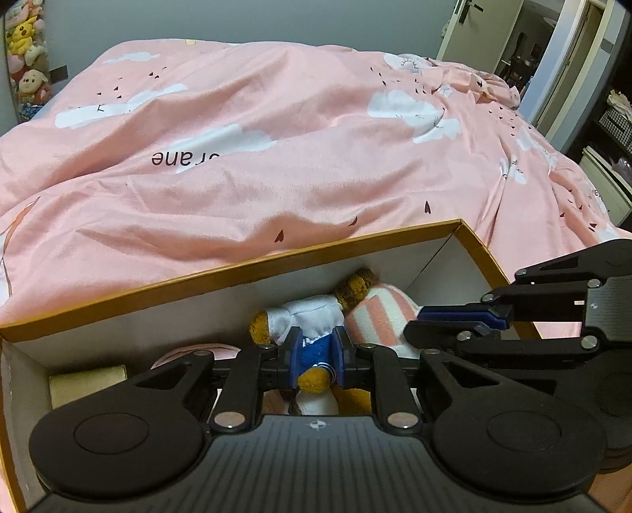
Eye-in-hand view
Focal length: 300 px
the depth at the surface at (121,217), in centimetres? 21.9
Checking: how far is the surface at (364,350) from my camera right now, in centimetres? 10.7
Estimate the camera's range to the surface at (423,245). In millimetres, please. 186
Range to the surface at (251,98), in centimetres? 34.6
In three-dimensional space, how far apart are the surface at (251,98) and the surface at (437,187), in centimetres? 28.0
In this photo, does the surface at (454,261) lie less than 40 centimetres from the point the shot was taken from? Yes
